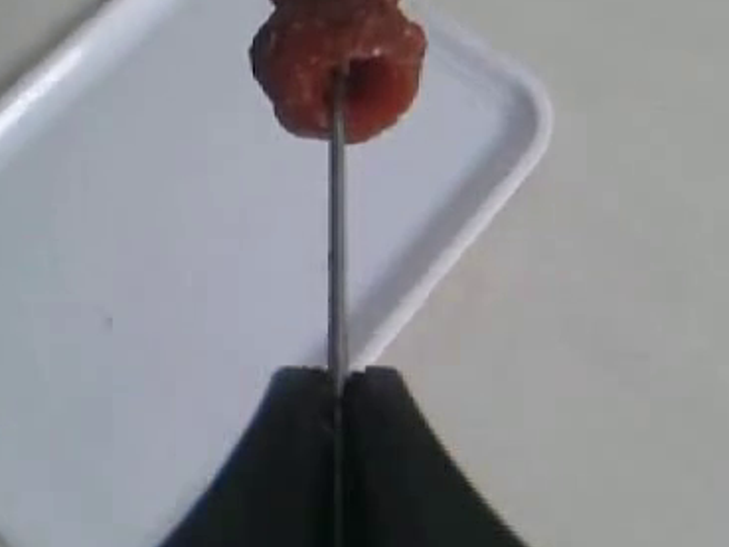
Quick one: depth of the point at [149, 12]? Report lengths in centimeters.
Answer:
Looks like 42.9 cm.
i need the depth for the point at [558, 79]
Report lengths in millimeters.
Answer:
410 mm or so.
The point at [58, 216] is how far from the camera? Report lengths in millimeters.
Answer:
Approximately 395 mm.
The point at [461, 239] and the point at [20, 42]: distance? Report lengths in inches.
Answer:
Around 8.6 in, point to point.
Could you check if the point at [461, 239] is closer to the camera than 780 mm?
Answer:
Yes.
